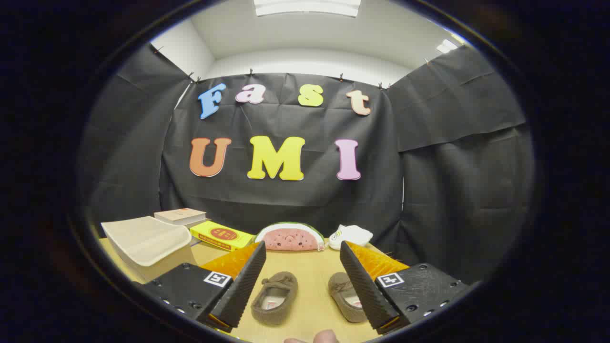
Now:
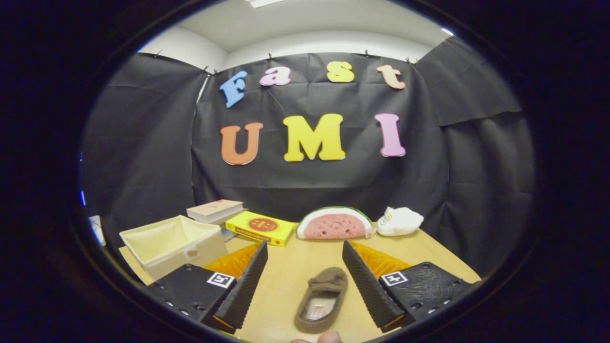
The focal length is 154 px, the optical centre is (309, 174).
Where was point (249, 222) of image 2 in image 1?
[211, 231]
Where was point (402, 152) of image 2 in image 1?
[357, 176]
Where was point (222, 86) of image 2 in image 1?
[200, 96]
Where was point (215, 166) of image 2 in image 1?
[182, 175]
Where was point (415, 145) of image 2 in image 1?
[372, 169]
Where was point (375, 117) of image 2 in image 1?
[335, 142]
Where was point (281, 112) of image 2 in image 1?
[250, 131]
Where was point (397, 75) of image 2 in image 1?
[365, 101]
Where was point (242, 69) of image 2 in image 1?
[223, 81]
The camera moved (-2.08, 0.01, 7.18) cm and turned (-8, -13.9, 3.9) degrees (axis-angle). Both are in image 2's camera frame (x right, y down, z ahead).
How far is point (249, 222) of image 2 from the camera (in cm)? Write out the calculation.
In image 1: (211, 231)
Lens distortion: too large to triangulate
Estimated depth ≈ 58.8 cm
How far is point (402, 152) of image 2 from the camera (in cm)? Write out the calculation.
In image 1: (357, 176)
Lens distortion: too large to triangulate
Estimated depth ≈ 81.3 cm
